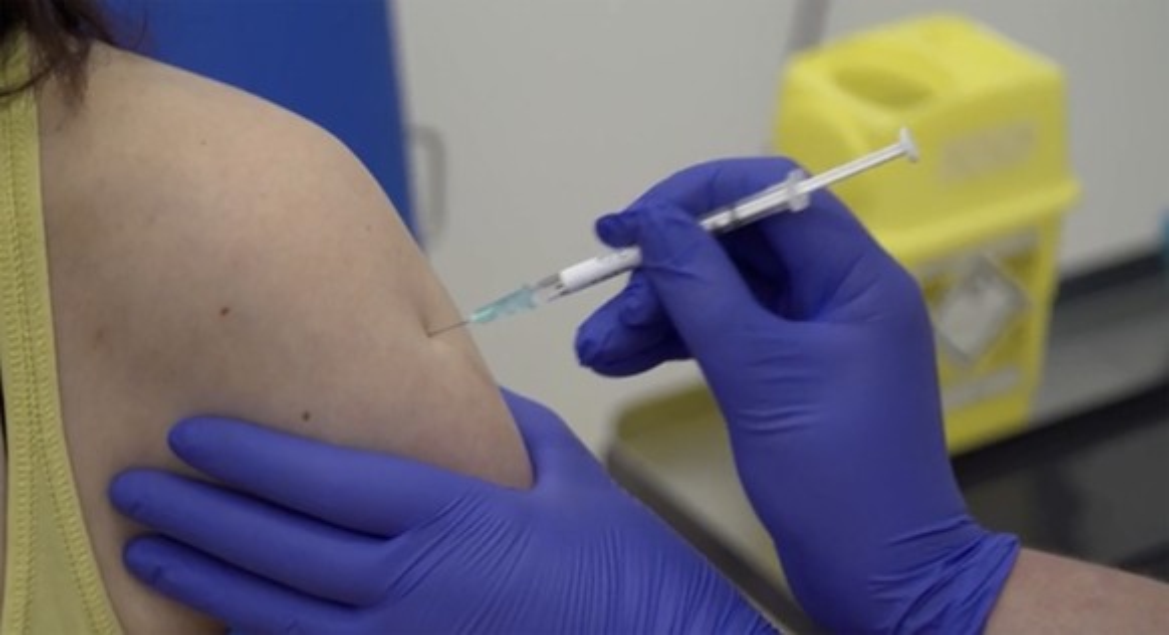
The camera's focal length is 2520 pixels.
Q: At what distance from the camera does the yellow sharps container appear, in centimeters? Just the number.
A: 102.3
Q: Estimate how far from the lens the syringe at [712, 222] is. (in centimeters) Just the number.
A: 75.1
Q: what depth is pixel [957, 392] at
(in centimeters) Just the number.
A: 108.6
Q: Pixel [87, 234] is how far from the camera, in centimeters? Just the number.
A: 65.0
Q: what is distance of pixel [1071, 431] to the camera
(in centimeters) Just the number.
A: 114.5
